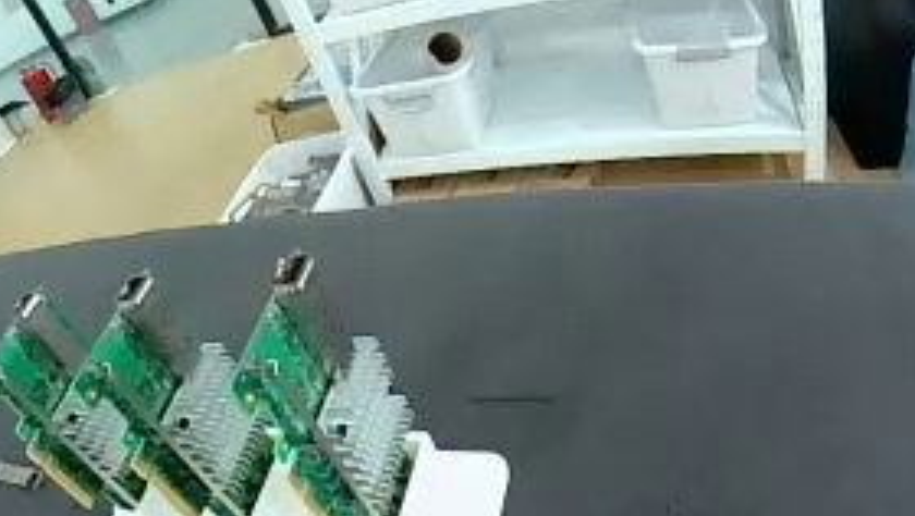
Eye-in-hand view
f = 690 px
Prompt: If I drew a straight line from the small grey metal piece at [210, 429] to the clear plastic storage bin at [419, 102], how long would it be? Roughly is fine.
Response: 55 inches

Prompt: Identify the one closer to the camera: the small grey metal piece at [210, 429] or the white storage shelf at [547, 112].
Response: the small grey metal piece

